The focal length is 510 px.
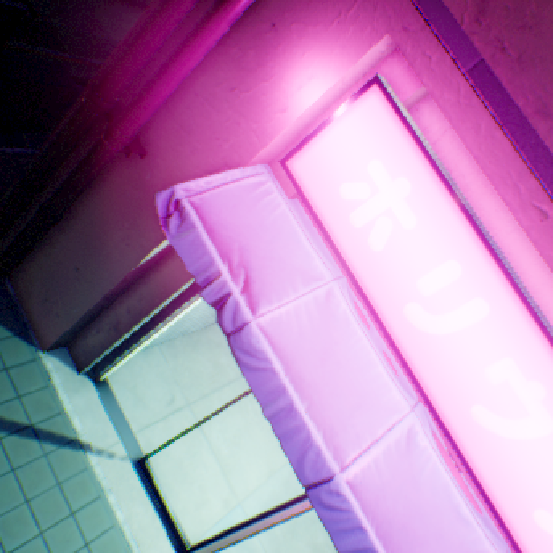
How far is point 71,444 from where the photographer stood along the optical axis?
20.9ft

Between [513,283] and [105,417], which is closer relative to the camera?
[513,283]

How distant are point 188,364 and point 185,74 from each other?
4.70 metres

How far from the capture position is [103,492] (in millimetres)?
6337

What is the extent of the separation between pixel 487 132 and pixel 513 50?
557 mm

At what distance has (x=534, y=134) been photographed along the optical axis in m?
3.13

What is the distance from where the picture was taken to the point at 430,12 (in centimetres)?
339

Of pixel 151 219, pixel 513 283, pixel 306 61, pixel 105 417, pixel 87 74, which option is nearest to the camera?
pixel 513 283

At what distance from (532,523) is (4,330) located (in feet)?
19.1

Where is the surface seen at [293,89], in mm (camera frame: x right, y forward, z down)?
(153, 4135, -1549)

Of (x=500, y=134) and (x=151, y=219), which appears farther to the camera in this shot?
(x=151, y=219)

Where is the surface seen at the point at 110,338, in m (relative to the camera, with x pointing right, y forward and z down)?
(-1.86, 6.42, 0.68)

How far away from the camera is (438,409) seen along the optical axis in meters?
3.97

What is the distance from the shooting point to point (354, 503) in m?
3.79

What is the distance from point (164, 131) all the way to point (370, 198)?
2209mm

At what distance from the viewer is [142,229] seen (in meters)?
5.41

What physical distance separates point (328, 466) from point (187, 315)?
364 centimetres

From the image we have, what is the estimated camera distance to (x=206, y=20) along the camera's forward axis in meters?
4.06

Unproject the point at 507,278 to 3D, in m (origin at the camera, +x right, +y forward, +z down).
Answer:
(1.66, 3.48, 0.01)

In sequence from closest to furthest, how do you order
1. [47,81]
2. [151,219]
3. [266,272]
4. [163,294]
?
[266,272]
[151,219]
[163,294]
[47,81]

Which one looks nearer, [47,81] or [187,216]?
[187,216]

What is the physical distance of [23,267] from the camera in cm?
666

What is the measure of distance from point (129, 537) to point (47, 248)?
3.35 meters
